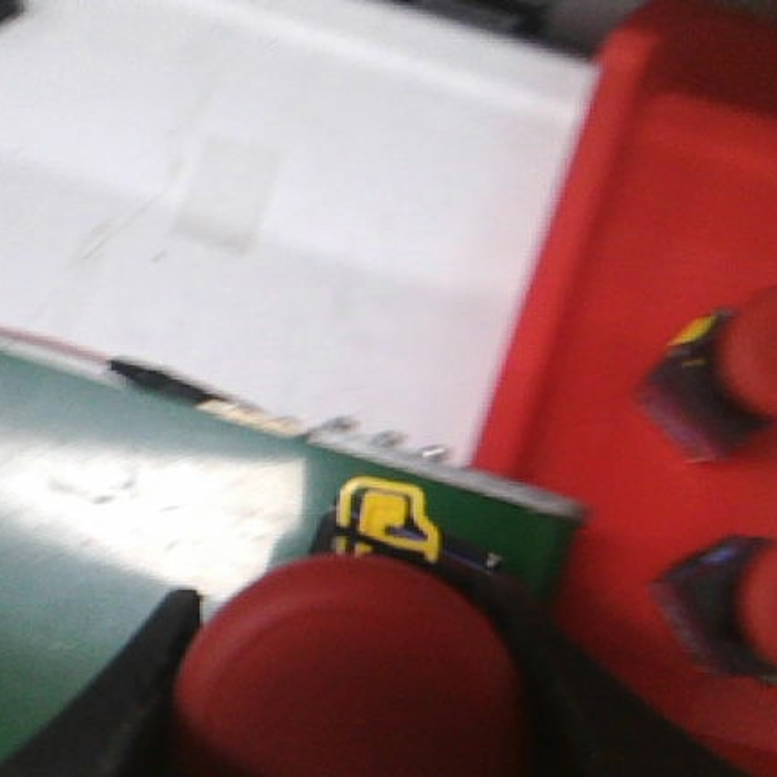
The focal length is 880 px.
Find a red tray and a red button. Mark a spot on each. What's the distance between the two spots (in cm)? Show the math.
Red tray: at (741, 166), depth ≈ 32.4 cm
Red button: at (355, 723), depth ≈ 8.1 cm
Offset across the image ≈ 18.8 cm
Depth offset = 32.4 - 8.1 = 24.3 cm
Distance = √(offset across the image² + depth offset²) = √(18.8² + 24.3²) = 30.7 cm
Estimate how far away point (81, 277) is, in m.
0.310
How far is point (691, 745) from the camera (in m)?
0.075
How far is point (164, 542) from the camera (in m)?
0.233
